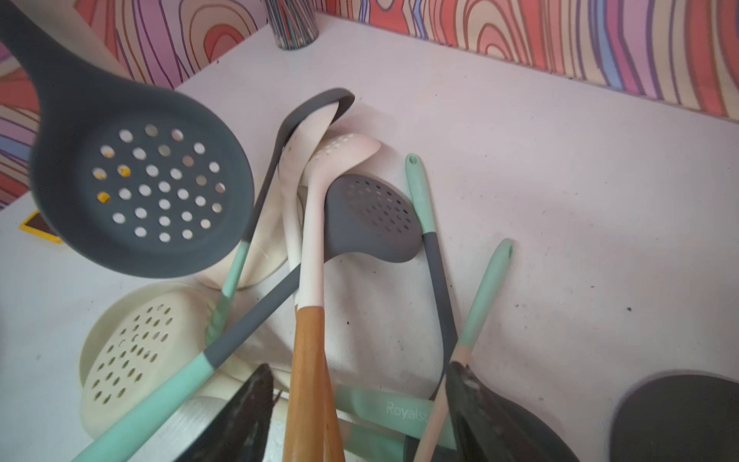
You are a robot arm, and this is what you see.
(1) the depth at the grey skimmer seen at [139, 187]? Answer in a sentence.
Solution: From the lens, the grey skimmer seen at [139, 187] is about 161 mm away.
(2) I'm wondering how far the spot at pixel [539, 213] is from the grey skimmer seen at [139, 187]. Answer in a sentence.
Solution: distance from the grey skimmer seen at [139, 187] to the spot at pixel [539, 213] is roughly 334 mm
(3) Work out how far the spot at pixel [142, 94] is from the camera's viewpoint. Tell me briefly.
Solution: The depth of the spot at pixel [142, 94] is 145 mm.
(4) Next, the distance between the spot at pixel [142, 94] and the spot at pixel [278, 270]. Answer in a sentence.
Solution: The actual distance between the spot at pixel [142, 94] and the spot at pixel [278, 270] is close to 174 mm.
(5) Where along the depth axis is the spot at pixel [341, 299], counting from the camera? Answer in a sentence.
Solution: The image puts the spot at pixel [341, 299] at a depth of 248 mm.
